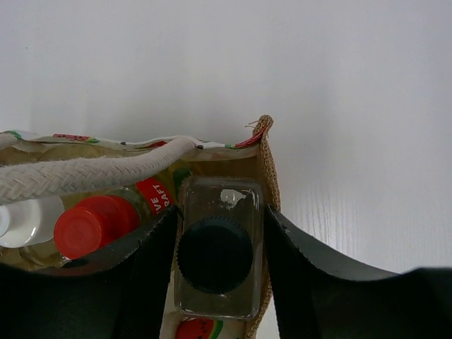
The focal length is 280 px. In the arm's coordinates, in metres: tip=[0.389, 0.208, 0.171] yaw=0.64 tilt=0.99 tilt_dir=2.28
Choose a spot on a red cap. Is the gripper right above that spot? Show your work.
Red cap: pixel (99, 219)
Spot straight below the gripper: (219, 209)
Error right in the image ~ -0.043 m
Error up in the image ~ -0.004 m
Image right, in the arm's axes = (cos(yaw), sin(yaw)) = (cos(0.64), sin(0.64)) = (0.802, 0.597)
Image up, in the arm's axes = (-sin(yaw), cos(yaw)) = (-0.597, 0.802)
Move = error right * image right + error up * image up = -0.043 * (0.802, 0.597) + (-0.004) * (-0.597, 0.802) = (-0.032, -0.029) m
Target = tip + move = (0.389, 0.208) + (-0.032, -0.029) = (0.357, 0.179) m
Length of the move = sqrt((-0.032)**2 + (-0.029)**2) = 0.043 m
Lined up (within 0.02 m)? 0.043 >= 0.02, so no
